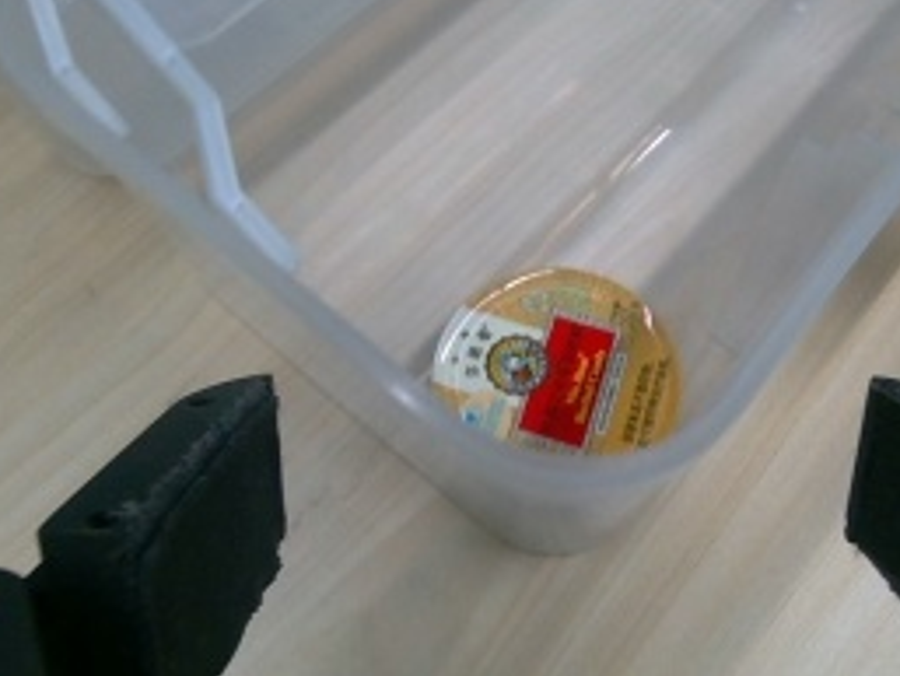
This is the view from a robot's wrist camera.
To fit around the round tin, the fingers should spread 6.7 cm.
